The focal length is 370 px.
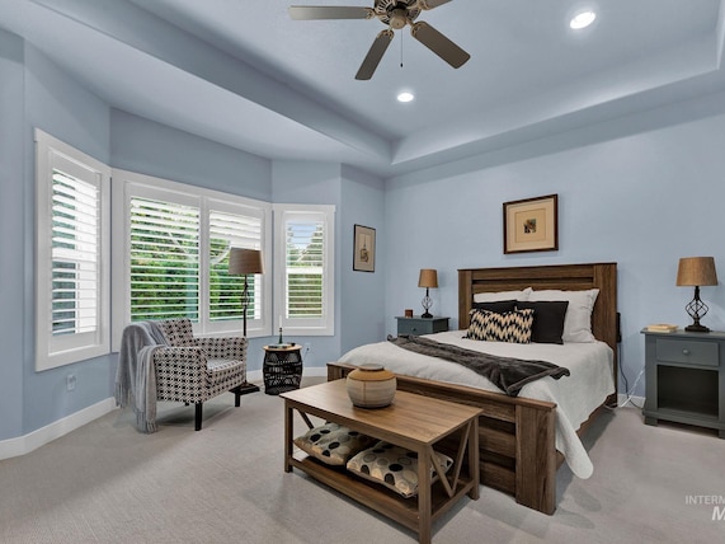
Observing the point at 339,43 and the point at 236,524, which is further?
the point at 339,43

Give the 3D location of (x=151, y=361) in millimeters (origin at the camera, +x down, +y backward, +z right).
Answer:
(723, -3090, -1696)

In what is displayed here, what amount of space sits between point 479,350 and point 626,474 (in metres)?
1.18

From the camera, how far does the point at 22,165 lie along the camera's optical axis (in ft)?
9.01

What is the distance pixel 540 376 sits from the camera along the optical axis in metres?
2.10

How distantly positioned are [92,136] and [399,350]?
3306mm

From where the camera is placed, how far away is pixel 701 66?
2859mm

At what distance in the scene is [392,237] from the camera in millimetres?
5579

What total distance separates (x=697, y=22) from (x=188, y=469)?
4.81m

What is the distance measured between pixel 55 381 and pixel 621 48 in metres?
5.27

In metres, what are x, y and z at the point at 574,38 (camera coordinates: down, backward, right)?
(-1.86, -2.90, 1.69)

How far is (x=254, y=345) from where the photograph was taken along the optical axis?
4775mm

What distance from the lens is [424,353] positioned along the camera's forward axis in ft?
9.20

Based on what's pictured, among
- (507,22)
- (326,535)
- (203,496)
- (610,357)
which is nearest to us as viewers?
(326,535)

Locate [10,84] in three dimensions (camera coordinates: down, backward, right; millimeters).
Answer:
(-1300, -2692, -2433)

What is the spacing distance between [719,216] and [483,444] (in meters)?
2.93

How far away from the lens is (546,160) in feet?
13.4

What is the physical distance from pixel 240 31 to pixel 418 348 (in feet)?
9.35

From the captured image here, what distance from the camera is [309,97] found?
12.9 ft

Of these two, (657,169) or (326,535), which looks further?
(657,169)

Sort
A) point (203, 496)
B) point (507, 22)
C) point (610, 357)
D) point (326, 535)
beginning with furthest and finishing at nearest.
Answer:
point (610, 357) > point (507, 22) > point (203, 496) > point (326, 535)

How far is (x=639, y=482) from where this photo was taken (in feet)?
7.03

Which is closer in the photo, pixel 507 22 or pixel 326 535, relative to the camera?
pixel 326 535
